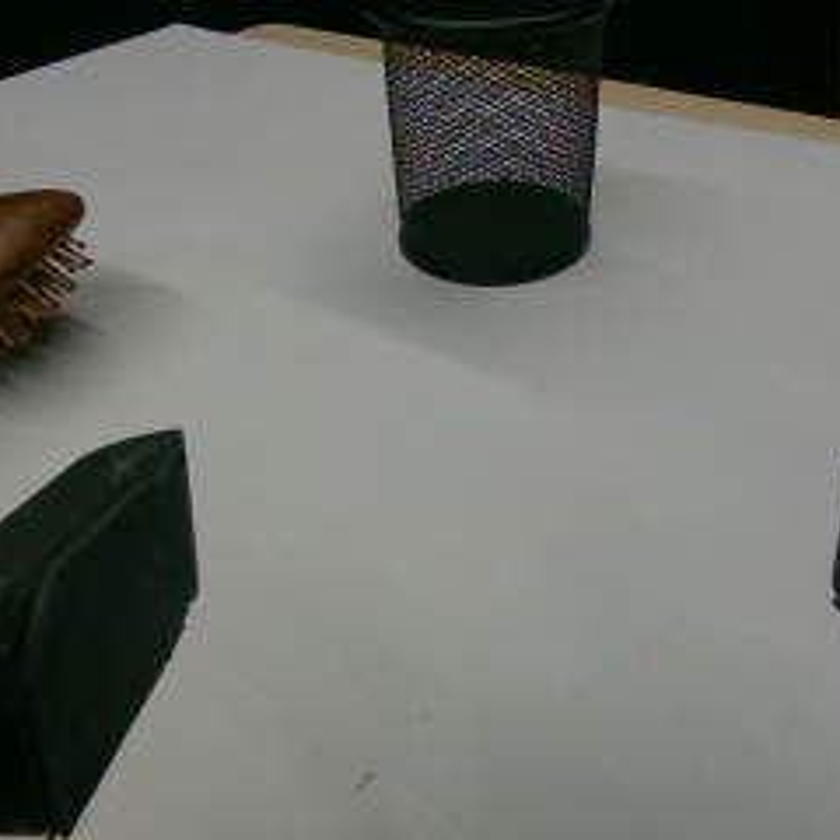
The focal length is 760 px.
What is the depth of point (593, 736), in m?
0.17
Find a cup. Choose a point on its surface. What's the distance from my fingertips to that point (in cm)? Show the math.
Where the fingertips would meet: at (507, 463), depth ≈ 11.2 cm
Cup: at (491, 61), depth ≈ 24.9 cm
Ahead = object depth - fingertip depth = 24.9 - 11.2 = 13.7 cm
Right of the fingertips ≈ 0.6 cm
Down from the fingertips ≈ -12.4 cm
Distance = √(ahead² + right² + down²) = √(13.7² + 0.6² + (-12.4)²) = 18.5 cm
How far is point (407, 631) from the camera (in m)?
0.19
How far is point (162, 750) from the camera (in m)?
0.17
